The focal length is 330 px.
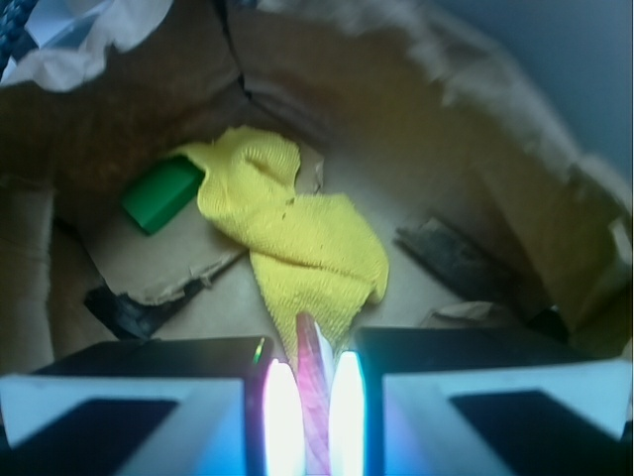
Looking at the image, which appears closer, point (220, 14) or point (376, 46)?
point (376, 46)

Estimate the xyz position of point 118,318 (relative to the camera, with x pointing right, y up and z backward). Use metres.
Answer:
(-0.103, -0.042, -0.179)

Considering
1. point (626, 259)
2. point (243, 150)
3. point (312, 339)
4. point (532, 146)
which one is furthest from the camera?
point (243, 150)

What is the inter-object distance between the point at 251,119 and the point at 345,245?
0.386ft

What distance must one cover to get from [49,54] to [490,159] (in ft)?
0.605

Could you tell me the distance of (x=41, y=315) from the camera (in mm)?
128

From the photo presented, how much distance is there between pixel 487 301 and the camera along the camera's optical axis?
169 millimetres

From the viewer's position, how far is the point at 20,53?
21.7cm

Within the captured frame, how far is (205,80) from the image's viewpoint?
0.669ft

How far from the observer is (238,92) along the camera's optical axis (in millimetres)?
227

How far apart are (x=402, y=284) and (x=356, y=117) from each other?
10.4 centimetres

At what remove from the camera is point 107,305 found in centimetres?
18.0

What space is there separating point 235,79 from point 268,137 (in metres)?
0.053

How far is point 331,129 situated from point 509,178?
4.70 inches

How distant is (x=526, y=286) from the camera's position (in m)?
0.169

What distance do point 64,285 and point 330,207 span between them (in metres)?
0.156

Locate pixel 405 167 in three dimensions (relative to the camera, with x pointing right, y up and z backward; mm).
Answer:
(62, 45, -193)

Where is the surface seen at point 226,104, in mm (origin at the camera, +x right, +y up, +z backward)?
(-53, 99, -230)

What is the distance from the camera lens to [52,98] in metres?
0.133

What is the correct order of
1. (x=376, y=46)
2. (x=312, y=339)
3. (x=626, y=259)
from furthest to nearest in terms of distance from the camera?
1. (x=312, y=339)
2. (x=376, y=46)
3. (x=626, y=259)

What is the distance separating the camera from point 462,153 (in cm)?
15.7

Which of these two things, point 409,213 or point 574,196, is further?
point 409,213

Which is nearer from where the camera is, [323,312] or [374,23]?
[374,23]
